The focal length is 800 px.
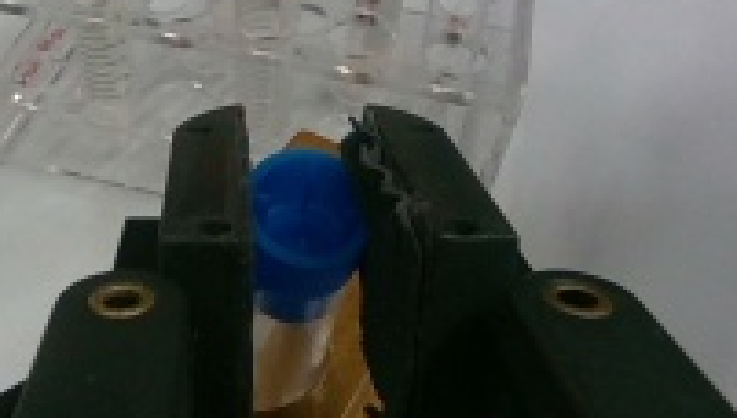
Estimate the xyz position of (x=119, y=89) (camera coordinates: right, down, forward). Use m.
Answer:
(-0.070, -0.033, 0.215)

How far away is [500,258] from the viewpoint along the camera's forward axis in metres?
0.08

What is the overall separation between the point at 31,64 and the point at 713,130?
0.23m

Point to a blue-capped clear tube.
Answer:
[302, 236]

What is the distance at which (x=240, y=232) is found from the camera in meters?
0.07

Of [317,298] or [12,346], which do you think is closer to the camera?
[317,298]

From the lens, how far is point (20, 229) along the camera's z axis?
0.23 metres

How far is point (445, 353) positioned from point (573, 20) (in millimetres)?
279

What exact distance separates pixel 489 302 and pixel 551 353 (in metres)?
0.01

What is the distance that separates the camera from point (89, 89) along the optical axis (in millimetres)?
217

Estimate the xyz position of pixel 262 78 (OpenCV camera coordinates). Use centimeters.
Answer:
(-2.8, -3.3, 20.2)

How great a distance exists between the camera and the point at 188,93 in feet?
0.70

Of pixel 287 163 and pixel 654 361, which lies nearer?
pixel 654 361

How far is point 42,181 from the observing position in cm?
24.5

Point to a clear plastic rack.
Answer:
(56, 104)

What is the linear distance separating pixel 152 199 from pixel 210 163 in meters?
0.17

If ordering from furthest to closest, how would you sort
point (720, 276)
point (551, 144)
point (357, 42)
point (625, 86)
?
point (625, 86), point (551, 144), point (720, 276), point (357, 42)

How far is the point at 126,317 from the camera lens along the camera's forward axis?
0.07 meters

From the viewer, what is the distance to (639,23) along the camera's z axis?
336mm
